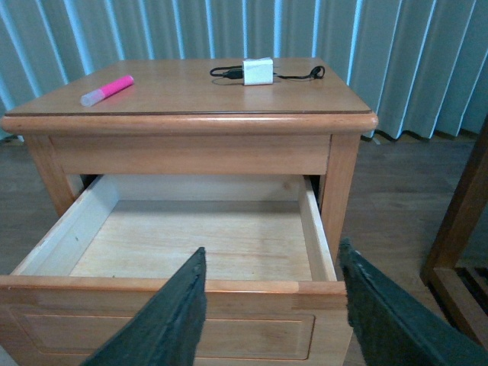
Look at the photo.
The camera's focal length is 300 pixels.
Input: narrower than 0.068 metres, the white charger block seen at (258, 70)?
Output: yes
